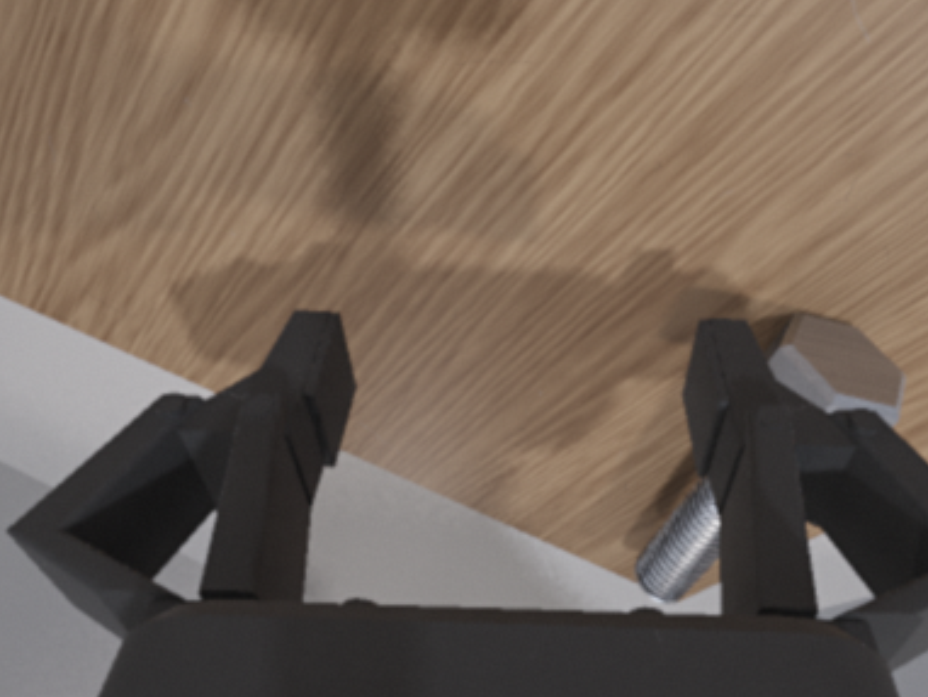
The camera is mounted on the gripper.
Input: What's the left-right separation from the fingertips to the bolt (meters)? Format: JSON Count right as positive.
Output: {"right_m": 0.071}
Input: Verify: TCP axis passes within 0.043 m of the spot at pixel (115,129). Format: JSON
Output: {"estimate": false}
Input: Forward distance along the approach axis, fingertips to the bolt (meters)? Format: JSON
Output: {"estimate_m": 0.015}
